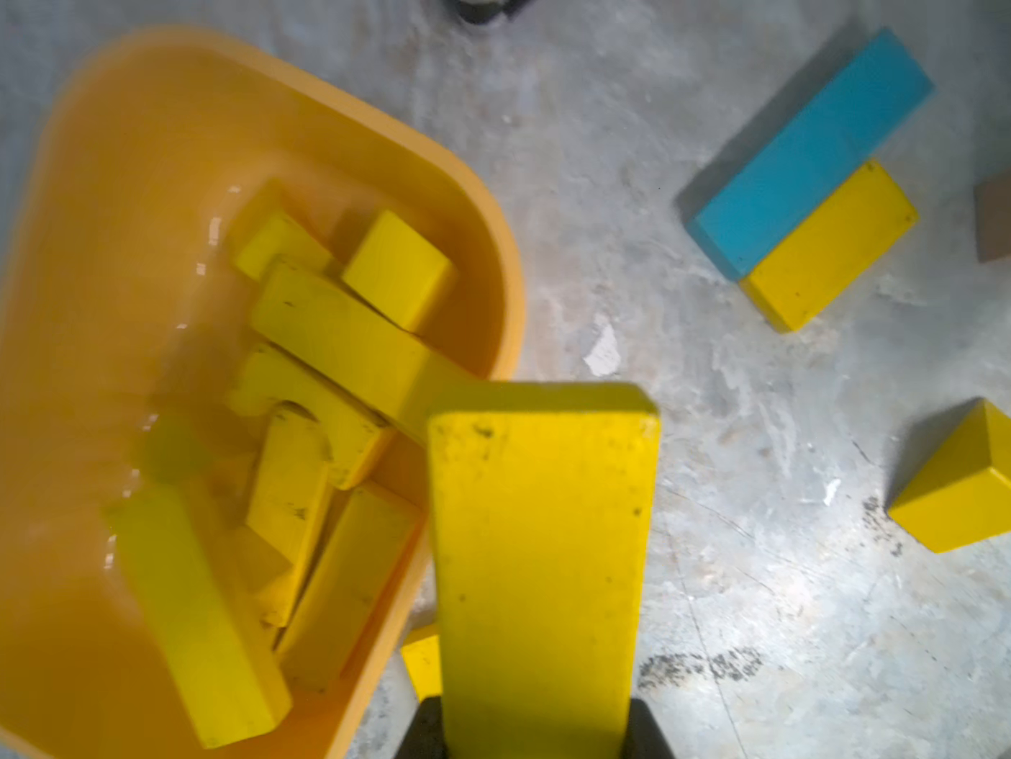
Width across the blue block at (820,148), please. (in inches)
Somewhere near 1.1 inches.
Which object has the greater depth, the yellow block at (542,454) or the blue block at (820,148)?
The blue block is the more distant one.
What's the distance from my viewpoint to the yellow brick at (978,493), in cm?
It's roughly 18.2 centimetres from the lens.
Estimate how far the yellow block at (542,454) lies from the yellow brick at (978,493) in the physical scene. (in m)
The distance is about 0.210 metres.
